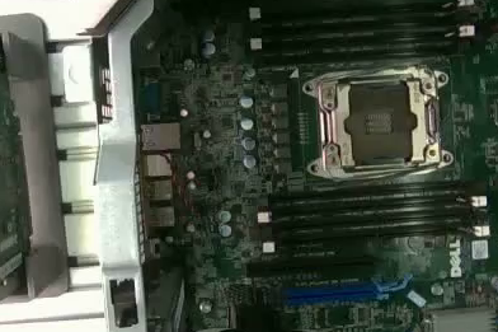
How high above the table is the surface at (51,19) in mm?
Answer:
0
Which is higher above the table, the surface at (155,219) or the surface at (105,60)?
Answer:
surface at (105,60)
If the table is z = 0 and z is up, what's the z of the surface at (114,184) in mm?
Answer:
164
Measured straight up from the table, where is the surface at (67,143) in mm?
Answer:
0
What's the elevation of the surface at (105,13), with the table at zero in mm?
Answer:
161
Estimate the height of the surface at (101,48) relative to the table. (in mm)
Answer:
148
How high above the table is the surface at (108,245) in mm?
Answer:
163
